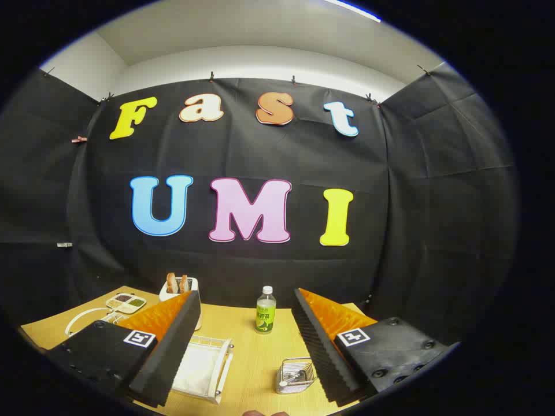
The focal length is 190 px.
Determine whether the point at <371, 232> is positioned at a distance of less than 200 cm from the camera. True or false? True.
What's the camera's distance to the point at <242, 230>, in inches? Its depth is about 29.7 in.
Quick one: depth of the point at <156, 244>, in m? Roughly 0.678 m.
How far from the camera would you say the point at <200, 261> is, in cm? Roughly 71.7 cm.
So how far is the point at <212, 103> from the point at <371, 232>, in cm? I get 109.8 cm.
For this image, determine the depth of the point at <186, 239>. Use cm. 70.6 cm.
